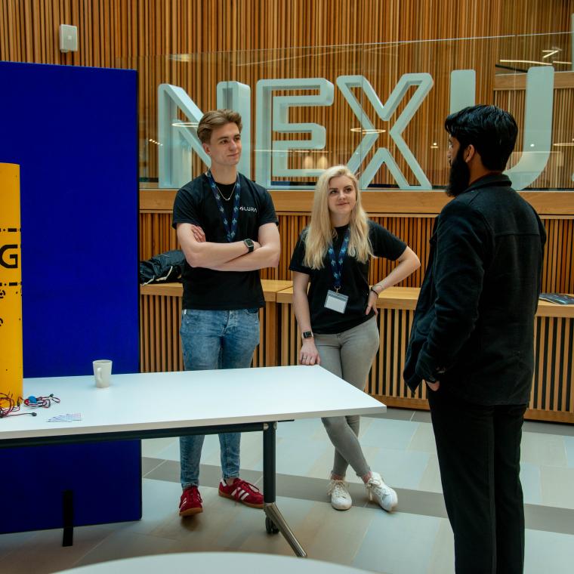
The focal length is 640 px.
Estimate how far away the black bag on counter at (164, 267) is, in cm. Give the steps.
Edges: (139, 267), (183, 267)
Actual size ≈ 36.6 cm
Apparent size = 183 - 139 = 44 px
Depth = focal length × actual size / apparent size = 640 × 36.6 / 44 = 532.4 cm
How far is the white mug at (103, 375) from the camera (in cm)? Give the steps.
Edges: (102, 359), (102, 388)
Actual size ≈ 11.5 cm
Apparent size = 388 - 359 = 29 px
Depth = focal length × actual size / apparent size = 640 × 11.5 / 29 = 253.8 cm
